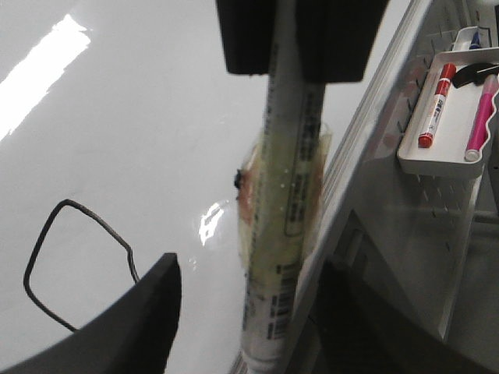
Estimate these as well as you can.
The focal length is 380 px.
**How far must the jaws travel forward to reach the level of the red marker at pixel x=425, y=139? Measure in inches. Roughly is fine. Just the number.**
13

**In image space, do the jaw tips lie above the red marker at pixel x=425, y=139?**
No.

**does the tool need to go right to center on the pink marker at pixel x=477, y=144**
Yes.

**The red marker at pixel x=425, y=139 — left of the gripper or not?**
No.

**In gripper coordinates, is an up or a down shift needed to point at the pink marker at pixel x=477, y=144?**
down

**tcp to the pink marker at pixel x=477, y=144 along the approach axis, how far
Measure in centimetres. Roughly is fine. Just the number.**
30

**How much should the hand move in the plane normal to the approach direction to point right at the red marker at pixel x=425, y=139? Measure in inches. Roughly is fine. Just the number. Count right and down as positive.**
(8, 2)

